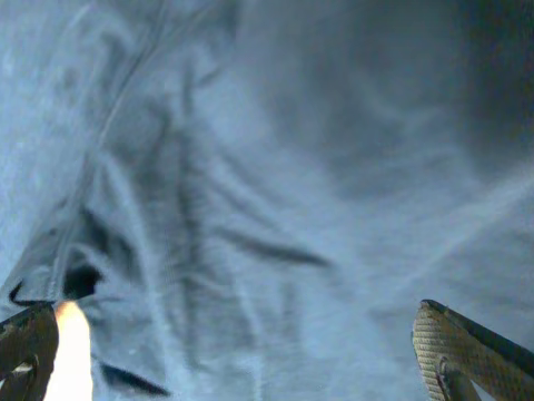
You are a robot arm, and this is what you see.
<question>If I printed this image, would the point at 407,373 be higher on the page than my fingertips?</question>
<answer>No.</answer>
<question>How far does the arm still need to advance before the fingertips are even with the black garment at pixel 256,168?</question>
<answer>About 11.4 centimeters.</answer>
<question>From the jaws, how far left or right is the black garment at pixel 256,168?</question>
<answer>1.2 centimeters to the right.</answer>
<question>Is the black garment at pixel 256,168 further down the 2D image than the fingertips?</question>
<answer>No.</answer>
